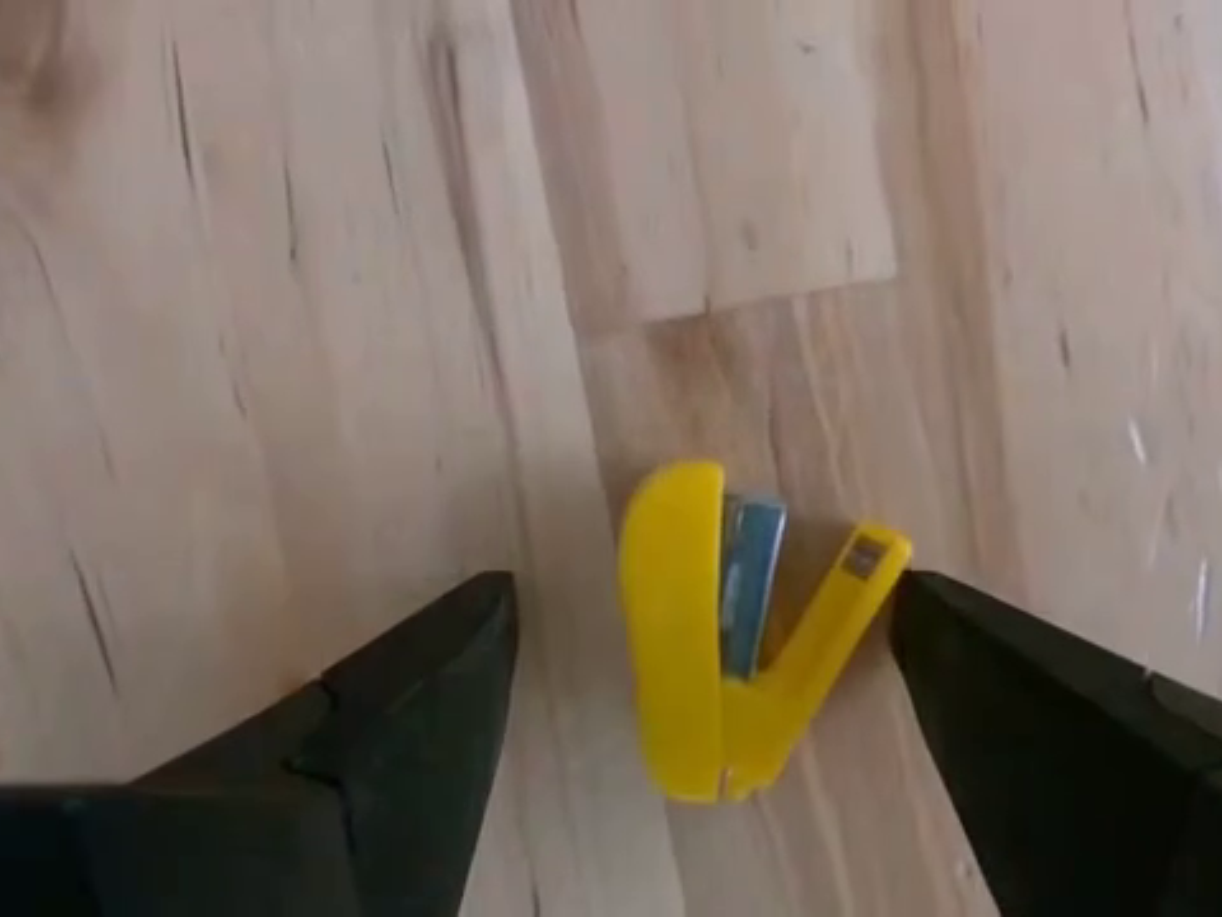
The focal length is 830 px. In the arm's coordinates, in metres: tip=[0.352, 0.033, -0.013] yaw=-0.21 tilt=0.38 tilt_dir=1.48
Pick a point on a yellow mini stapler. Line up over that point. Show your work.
Yellow mini stapler: pixel (724, 711)
Spot straight below the gripper: (716, 600)
Error right in the image ≈ 0.000 m
Error up in the image ≈ -0.011 m
Image right, in the arm's axes = (cos(yaw), sin(yaw)) = (cos(-0.21), sin(-0.21)) = (0.978, -0.208)
Image up, in the arm's axes = (-sin(yaw), cos(yaw)) = (0.208, 0.978)
Move = error right × image right + error up × image up = 0.000 × (0.978, -0.208) + (-0.011) × (0.208, 0.978) = (-0.002, -0.011) m
Goal = tip + move = (0.352, 0.033) + (-0.002, -0.011) = (0.350, 0.022) m
Length of the move = √((-0.002)² + (-0.011)²) = 0.011 m
Lined up before the move (within 0.02 m)? 0.011 < 0.02, so yes
